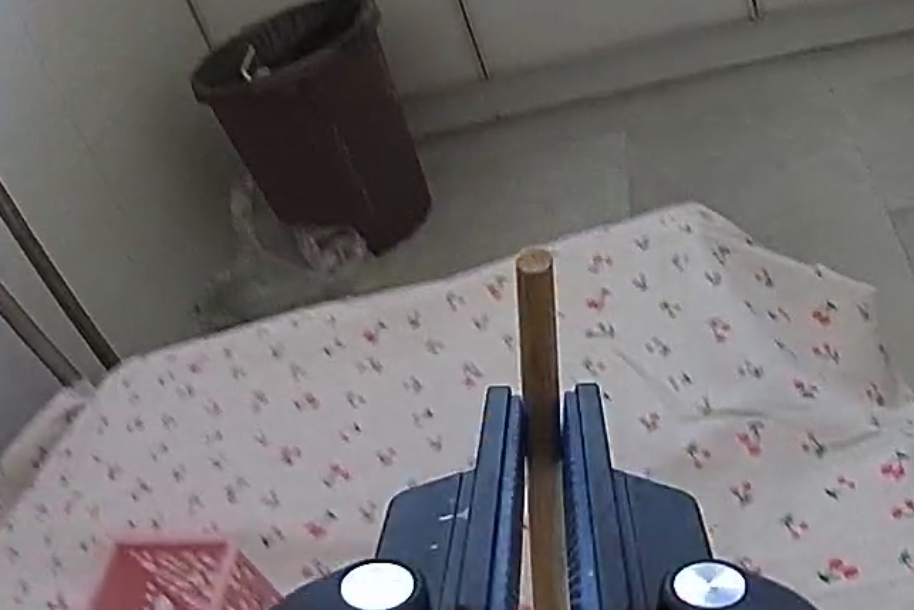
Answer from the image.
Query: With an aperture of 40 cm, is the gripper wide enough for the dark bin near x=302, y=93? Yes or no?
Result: Yes
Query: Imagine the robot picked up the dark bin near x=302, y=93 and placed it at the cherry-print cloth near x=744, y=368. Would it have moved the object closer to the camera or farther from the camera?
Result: Closer
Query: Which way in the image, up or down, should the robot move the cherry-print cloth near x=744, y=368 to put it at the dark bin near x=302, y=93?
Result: Up
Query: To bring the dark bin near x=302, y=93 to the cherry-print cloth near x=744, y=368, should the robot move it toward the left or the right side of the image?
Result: Right
